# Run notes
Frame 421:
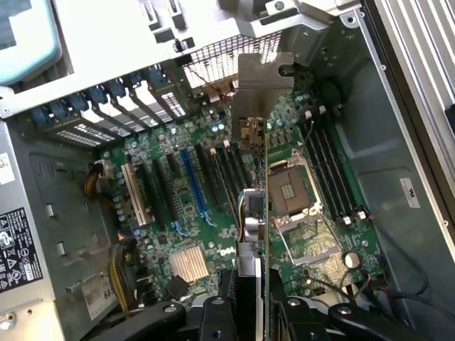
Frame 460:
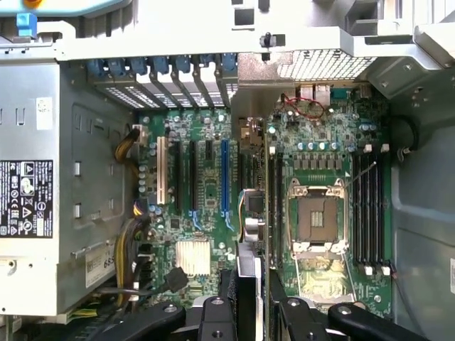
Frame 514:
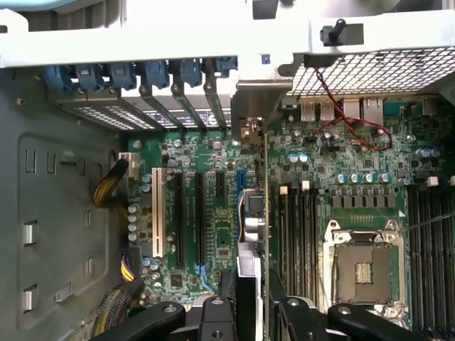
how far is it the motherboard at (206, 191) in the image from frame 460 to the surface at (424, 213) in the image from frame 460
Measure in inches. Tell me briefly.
Roughly 9.5 inches.
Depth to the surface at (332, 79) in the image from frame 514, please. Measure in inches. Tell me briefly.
About 8.1 inches from the camera.
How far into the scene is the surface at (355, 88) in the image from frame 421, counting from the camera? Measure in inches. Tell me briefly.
11.7 inches.
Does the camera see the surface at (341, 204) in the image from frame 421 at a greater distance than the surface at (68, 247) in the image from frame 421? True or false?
True.
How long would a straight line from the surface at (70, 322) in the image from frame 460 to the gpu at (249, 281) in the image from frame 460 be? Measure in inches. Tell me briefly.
It comes to 11.2 inches.
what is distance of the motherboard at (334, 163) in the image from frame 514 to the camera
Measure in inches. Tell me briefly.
It's 10.8 inches away.
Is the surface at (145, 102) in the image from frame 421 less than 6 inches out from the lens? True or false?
False.
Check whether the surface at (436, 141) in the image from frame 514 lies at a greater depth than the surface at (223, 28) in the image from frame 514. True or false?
True.
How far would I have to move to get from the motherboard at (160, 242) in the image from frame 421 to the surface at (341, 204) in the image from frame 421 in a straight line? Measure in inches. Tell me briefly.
That's roughly 9.8 inches.
